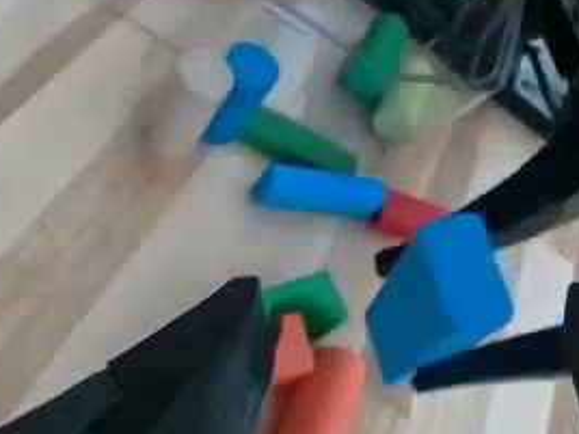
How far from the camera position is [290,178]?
1.296 feet

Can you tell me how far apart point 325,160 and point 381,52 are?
10.2 cm

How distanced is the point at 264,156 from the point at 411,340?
0.906 feet

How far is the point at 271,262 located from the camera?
1.287 feet

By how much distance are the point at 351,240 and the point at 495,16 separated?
215 mm

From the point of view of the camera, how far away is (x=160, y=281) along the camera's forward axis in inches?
14.09

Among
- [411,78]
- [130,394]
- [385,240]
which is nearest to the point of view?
[130,394]

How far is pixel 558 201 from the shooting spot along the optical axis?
170 millimetres

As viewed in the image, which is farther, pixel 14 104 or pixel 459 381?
pixel 14 104

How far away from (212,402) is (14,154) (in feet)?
1.011

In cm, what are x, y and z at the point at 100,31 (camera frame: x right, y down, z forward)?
(-10.9, -10.8, 41.5)

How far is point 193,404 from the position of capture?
0.240ft

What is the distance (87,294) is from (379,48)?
255 mm

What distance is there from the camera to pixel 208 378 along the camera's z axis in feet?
0.252

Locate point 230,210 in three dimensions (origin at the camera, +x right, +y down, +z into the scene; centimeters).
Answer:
(-3.2, -0.4, 39.5)

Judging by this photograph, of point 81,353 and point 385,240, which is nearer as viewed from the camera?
point 81,353

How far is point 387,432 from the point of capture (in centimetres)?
37.3

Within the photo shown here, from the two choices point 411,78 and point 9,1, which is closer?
point 9,1

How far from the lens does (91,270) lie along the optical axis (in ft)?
1.131

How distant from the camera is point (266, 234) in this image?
39.9 cm

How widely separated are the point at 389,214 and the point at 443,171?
0.087 meters

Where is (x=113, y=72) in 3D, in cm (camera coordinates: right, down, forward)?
(-9.8, -8.2, 40.5)

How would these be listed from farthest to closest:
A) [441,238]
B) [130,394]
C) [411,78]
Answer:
[411,78] > [441,238] > [130,394]
